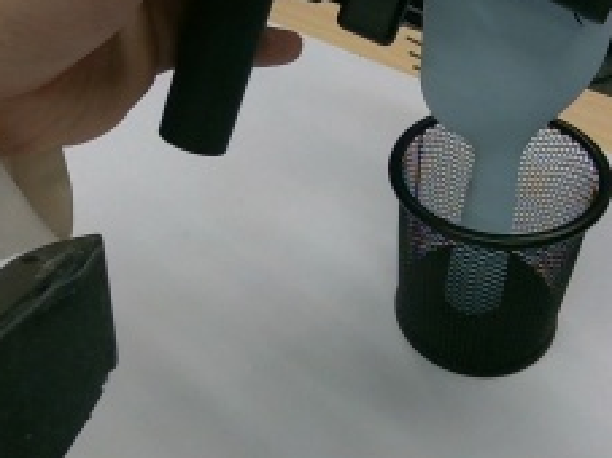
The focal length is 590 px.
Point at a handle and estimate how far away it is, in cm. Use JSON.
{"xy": [225, 22], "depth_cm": 18.8}
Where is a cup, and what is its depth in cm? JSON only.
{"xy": [483, 281], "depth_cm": 23.6}
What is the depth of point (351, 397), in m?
0.278
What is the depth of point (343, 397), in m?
0.278
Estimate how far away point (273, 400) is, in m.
0.278
